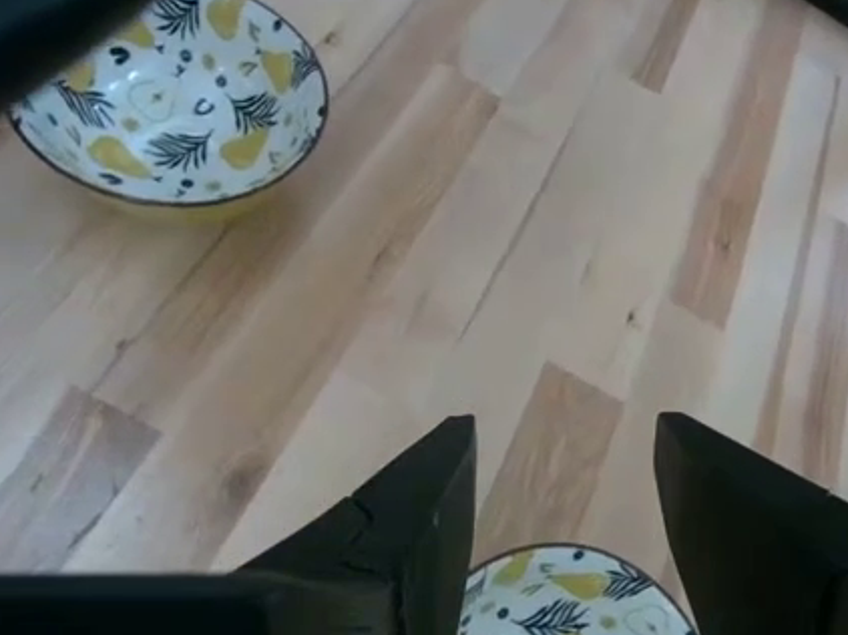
Prompt: How far is the patterned bowl at <179, 119> from where the fingertips are? A rough figure will do. Spell it out.
Response: Twenty-nine centimetres

